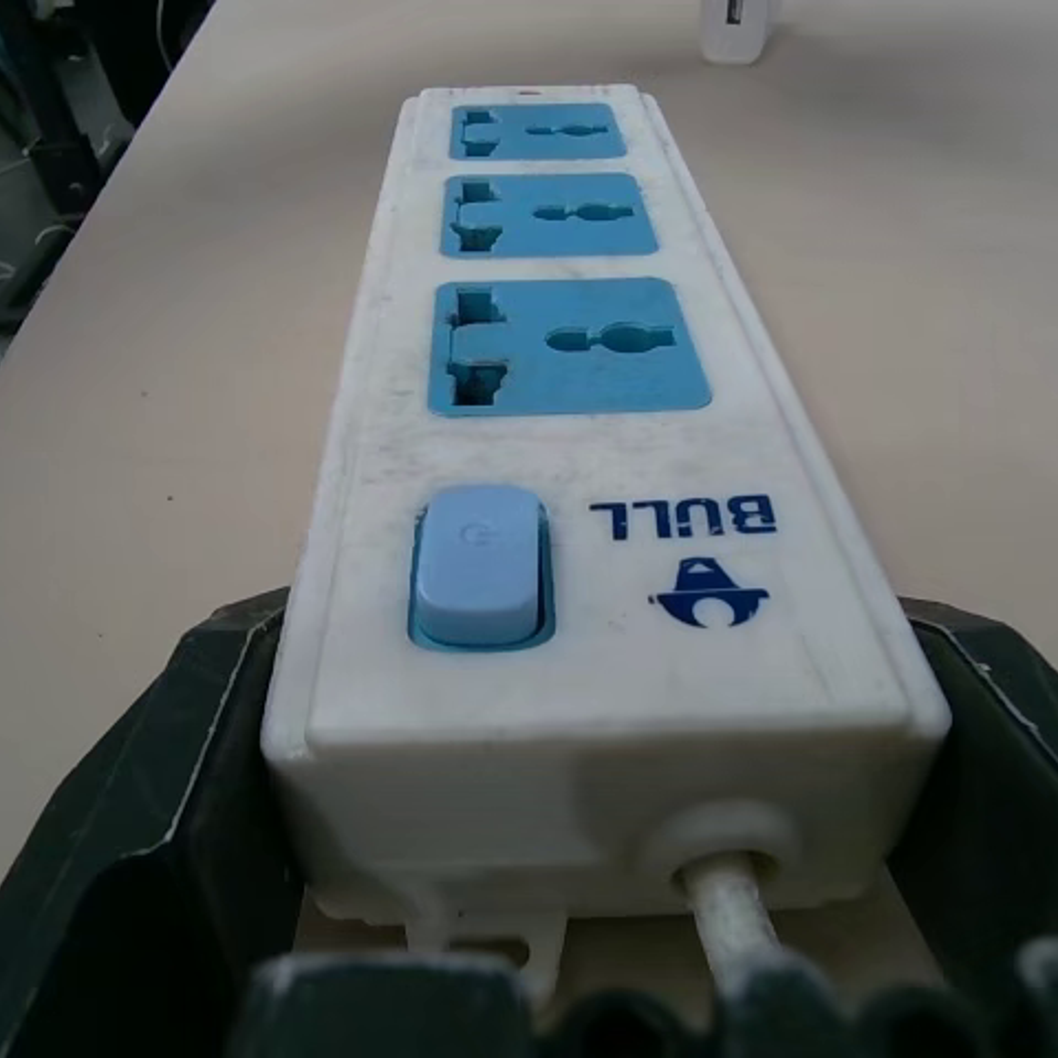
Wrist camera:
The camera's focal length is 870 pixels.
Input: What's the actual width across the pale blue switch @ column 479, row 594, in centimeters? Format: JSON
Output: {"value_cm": 1.1}
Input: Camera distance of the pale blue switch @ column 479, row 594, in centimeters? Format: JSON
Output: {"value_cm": 7.2}
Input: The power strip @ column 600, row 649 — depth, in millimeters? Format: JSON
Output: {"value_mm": 72}
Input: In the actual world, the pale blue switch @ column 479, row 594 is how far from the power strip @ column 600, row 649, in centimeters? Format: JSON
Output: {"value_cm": 1.1}
